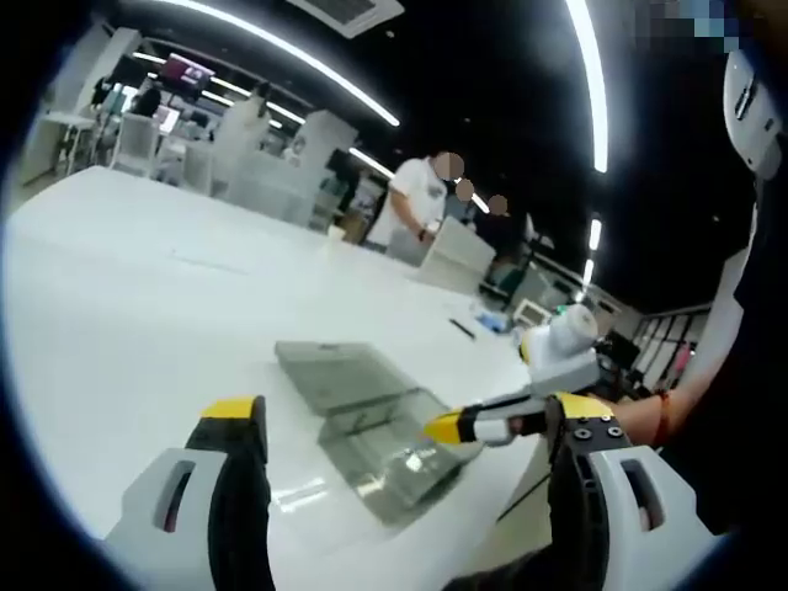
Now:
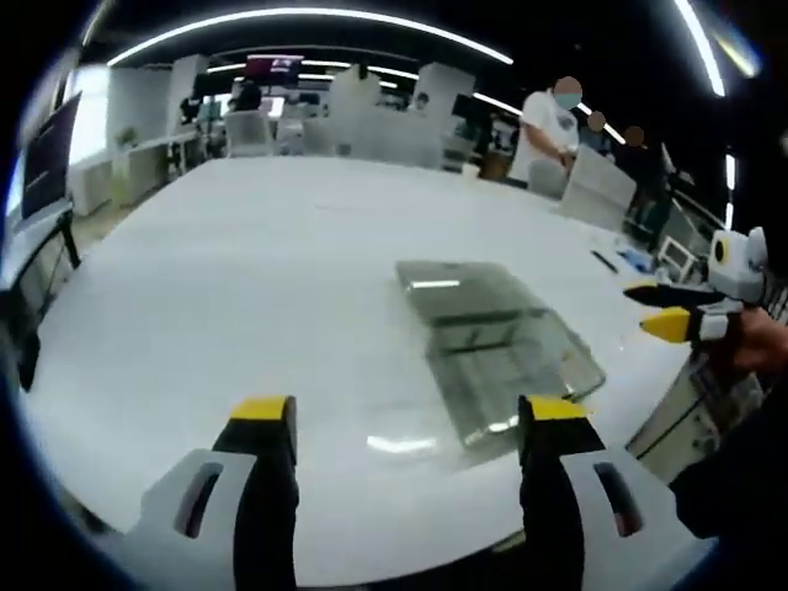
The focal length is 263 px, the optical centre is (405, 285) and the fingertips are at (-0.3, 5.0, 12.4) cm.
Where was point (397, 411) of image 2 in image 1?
[306, 497]
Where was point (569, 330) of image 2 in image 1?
[441, 403]
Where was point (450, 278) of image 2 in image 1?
[331, 363]
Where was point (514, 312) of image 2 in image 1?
[395, 395]
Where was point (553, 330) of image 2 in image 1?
[427, 405]
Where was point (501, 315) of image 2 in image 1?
[383, 398]
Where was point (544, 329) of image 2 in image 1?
[420, 405]
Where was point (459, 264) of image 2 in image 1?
[335, 344]
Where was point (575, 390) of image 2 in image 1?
[455, 461]
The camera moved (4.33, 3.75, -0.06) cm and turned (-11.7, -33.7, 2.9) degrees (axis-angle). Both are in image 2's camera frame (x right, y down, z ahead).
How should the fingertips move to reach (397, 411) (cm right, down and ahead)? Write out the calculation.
In image 1: (306, 497)
Lens distortion: too large to triangulate
Depth by eye ~ 19.9 cm
Right of the camera ~ -0.6 cm
Down from the camera ~ 10.3 cm
Offset = (right, down, depth) - fingertips = (-0.6, 10.3, 19.9) - (-0.3, 5.0, 12.4) = (-0.3, 5.3, 7.5) cm
Would closing now pinch that exact spot? no
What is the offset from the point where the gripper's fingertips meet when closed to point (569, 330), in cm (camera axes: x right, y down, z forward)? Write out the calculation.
In image 1: (441, 403)
Lens distortion: too large to triangulate
Depth by eye ~ 25.7 cm
Right of the camera ~ 19.0 cm
Down from the camera ~ 5.2 cm
Offset = (right, down, depth) - fingertips = (19.0, 5.2, 25.7) - (-0.3, 5.0, 12.4) = (19.3, 0.2, 13.3) cm
Would closing now pinch that exact spot? no
